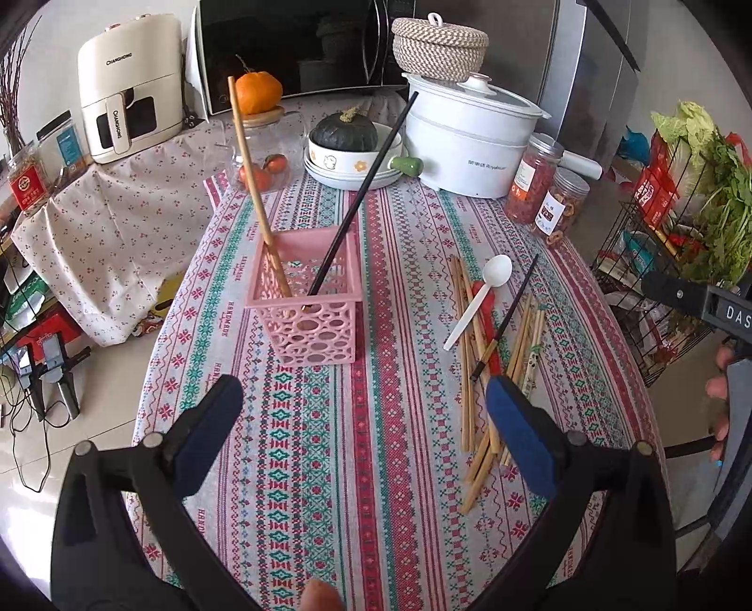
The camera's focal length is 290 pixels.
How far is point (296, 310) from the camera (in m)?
0.187
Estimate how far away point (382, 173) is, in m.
0.394
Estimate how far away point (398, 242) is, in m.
0.361
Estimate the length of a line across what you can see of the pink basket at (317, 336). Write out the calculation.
Physical size ≈ 11.5 cm
Opposite edges: (299, 230), (309, 365)
Size in pixels = √((309 − 299)² + (365 − 230)²) = 135 px
